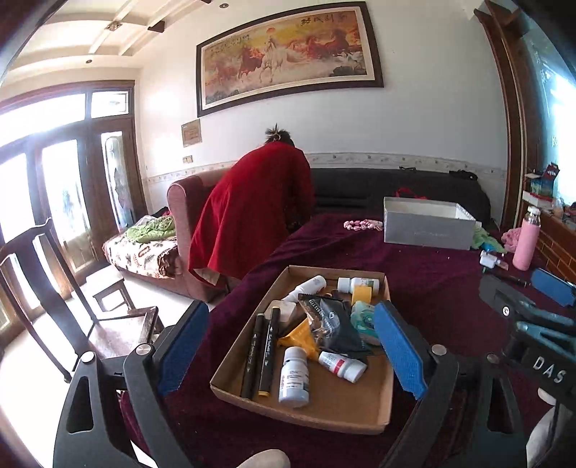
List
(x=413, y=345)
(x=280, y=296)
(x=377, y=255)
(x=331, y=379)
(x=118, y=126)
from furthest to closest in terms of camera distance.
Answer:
(x=118, y=126), (x=377, y=255), (x=280, y=296), (x=331, y=379), (x=413, y=345)

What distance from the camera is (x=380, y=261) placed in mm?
505

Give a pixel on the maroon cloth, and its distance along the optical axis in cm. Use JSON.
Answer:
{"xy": [432, 288], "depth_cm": 38.7}

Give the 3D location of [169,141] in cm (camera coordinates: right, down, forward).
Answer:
(-147.4, -127.0, 224.1)

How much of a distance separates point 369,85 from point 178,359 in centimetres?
197.0

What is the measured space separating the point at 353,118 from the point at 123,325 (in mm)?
2006

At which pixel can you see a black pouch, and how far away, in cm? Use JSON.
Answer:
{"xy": [333, 320], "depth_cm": 25.4}

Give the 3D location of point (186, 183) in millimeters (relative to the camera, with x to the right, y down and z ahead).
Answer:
(-614, -360, 1191)

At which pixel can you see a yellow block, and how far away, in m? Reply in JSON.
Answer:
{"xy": [362, 294], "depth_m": 0.347}

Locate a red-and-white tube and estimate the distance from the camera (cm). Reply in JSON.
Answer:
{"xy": [342, 365], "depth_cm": 22.9}

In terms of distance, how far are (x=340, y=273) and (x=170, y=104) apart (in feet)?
9.338

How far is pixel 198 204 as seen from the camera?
4.193 feet

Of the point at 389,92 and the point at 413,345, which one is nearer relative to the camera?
the point at 413,345

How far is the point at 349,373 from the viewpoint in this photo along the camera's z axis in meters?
0.222

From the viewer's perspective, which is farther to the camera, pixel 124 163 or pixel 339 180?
pixel 124 163

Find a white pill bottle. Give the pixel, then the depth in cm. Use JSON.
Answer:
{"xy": [294, 378], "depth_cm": 21.6}

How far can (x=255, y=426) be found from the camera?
7.22 inches

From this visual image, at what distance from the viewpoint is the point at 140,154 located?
8.035 feet

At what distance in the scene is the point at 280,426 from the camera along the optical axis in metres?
0.184

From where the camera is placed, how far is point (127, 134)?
217.7 centimetres

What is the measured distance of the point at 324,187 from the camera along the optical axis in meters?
1.634

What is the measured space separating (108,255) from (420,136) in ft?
10.704
